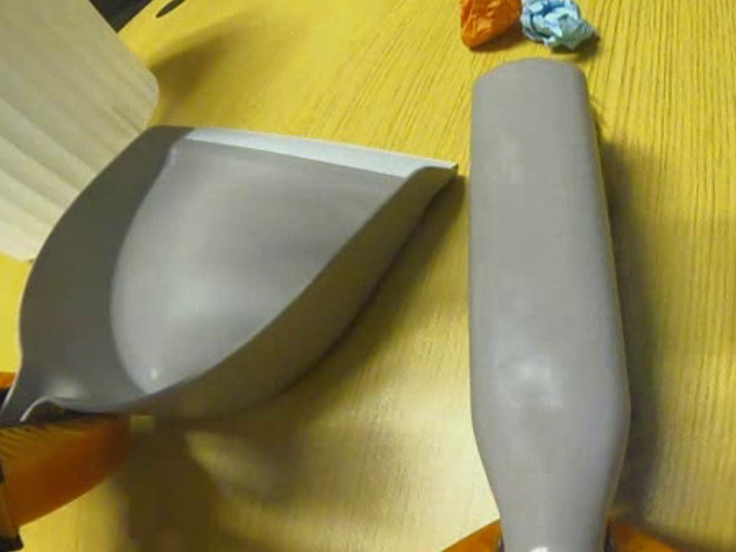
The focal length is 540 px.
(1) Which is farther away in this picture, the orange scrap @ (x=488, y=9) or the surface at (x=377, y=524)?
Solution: orange scrap @ (x=488, y=9)
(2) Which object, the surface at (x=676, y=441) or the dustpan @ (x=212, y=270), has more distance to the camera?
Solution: dustpan @ (x=212, y=270)
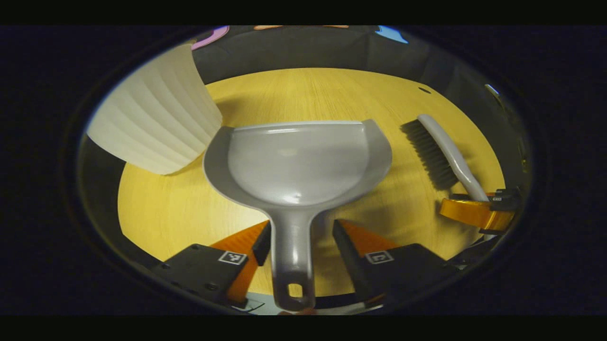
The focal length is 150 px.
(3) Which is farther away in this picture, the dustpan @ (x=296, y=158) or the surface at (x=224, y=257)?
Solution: dustpan @ (x=296, y=158)
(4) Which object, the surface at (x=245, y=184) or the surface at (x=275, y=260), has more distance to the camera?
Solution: surface at (x=245, y=184)
